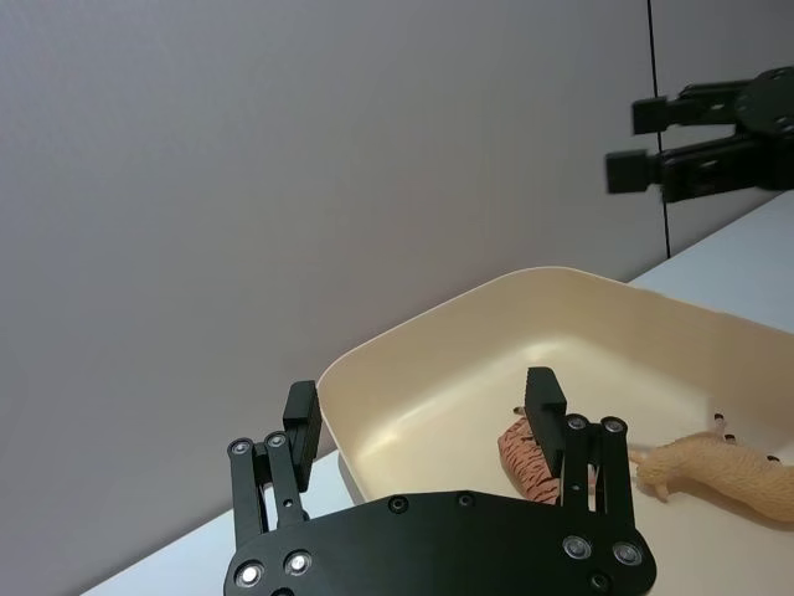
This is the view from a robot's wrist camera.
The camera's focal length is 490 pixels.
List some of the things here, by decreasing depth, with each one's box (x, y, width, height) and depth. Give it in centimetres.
- beige plastic bin: [319, 268, 475, 328]; 40.6 cm
- orange striped toy tiger: [497, 407, 63, 97]; 31.5 cm
- tan toy animal: [629, 413, 165, 110]; 26.4 cm

